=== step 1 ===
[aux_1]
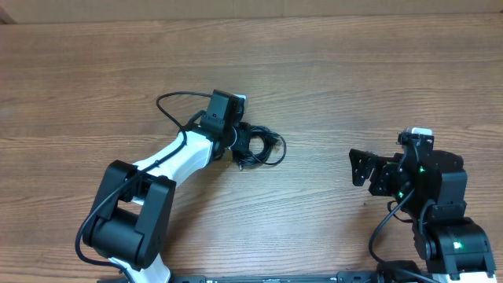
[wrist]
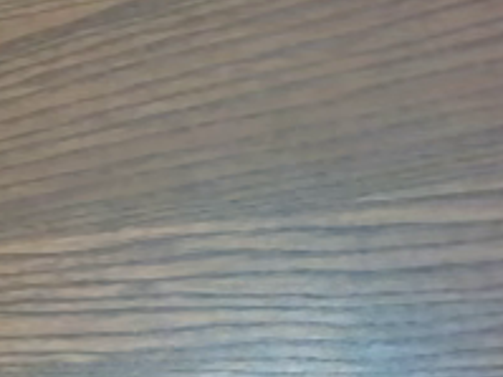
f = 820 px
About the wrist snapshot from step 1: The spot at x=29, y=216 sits 34.6 cm from the camera.
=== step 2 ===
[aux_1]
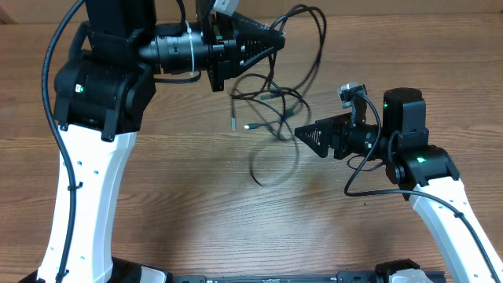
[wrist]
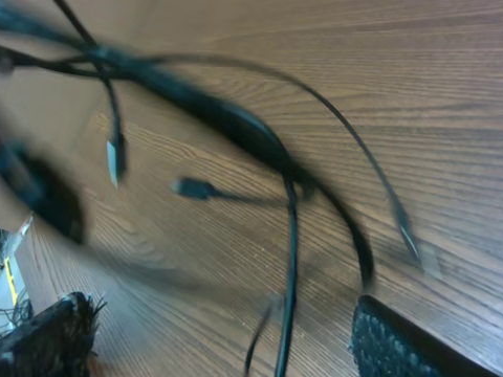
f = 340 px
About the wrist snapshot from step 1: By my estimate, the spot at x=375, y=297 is 32.0 cm from the camera.
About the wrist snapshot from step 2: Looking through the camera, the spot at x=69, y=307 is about 7.8 cm away.
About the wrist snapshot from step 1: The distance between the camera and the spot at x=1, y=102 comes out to 37.5 cm.
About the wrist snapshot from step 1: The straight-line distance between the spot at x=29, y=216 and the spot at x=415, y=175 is 15.7 cm.
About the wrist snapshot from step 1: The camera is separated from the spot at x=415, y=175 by 34.2 cm.
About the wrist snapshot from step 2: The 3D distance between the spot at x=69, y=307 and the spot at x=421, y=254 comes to 27.7 cm.
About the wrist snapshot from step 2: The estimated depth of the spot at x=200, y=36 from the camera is 66.8 cm.
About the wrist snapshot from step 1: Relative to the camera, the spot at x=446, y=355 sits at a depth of 30.8 cm.
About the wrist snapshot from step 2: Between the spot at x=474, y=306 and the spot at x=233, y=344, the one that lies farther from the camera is the spot at x=233, y=344.
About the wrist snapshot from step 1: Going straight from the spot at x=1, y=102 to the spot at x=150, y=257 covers 11.1 cm.
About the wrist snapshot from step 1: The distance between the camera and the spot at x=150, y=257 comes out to 33.3 cm.
